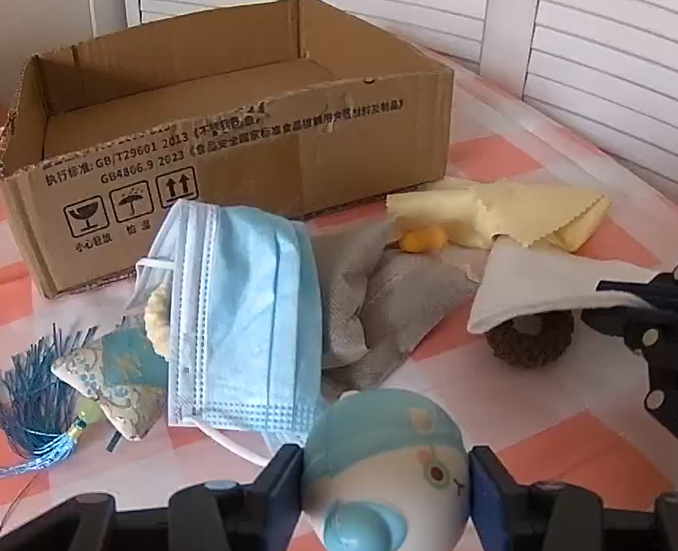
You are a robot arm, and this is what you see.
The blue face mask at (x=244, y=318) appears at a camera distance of 22 centimetres.
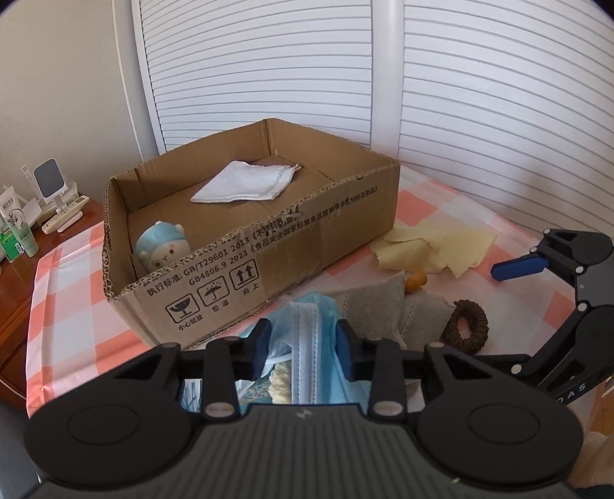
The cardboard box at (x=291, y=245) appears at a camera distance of 20 centimetres.
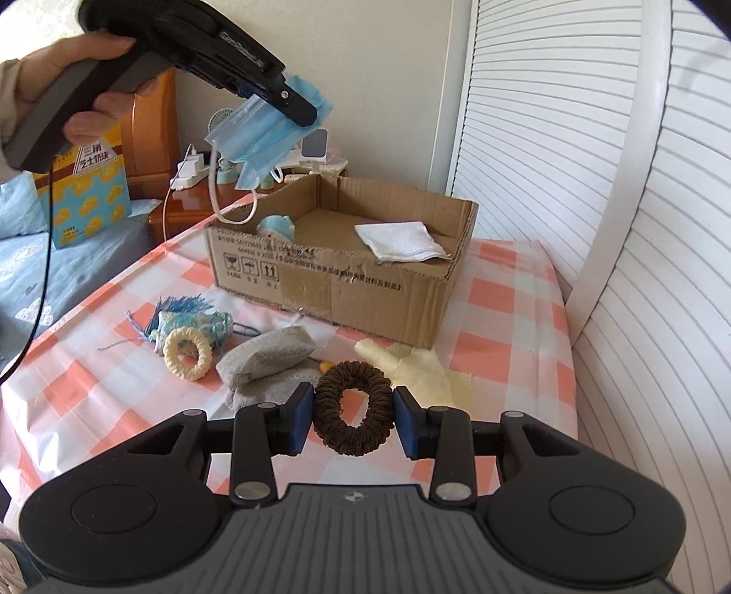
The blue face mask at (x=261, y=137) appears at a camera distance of 21 centimetres.
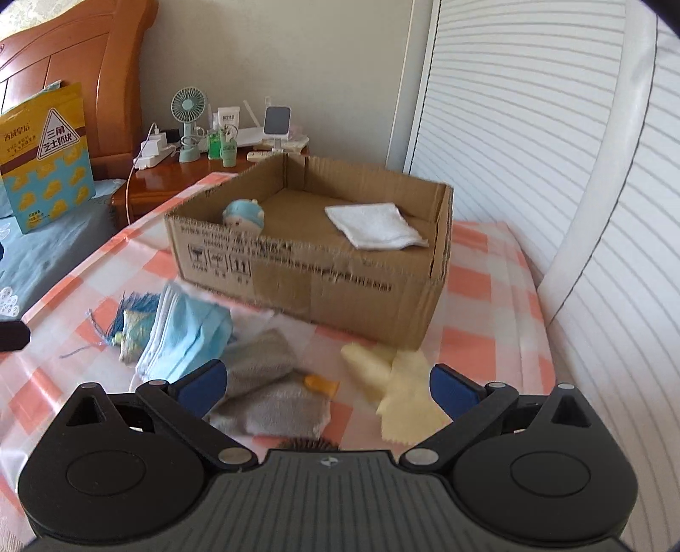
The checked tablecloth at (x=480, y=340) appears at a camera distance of 28 centimetres.
